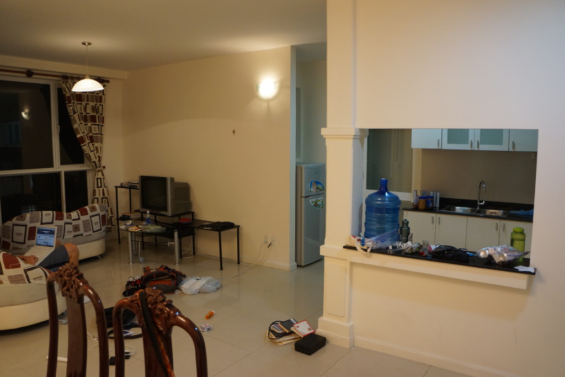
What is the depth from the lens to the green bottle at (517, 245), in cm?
274.6
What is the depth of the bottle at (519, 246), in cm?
274.6
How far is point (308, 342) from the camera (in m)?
3.213
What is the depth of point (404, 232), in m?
3.241
